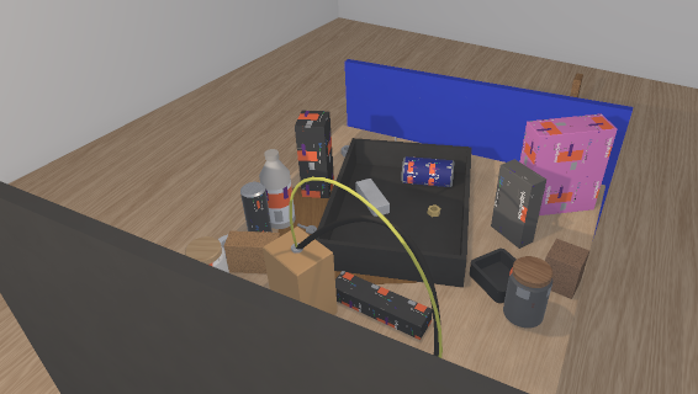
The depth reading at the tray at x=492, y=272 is 108.6 centimetres.
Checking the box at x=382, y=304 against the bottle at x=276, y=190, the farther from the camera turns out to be the bottle.
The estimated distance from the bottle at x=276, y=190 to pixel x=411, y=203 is 32.6 centimetres.
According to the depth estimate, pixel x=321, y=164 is 124.2 centimetres from the camera.
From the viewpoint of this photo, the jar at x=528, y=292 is 92.0 centimetres away.
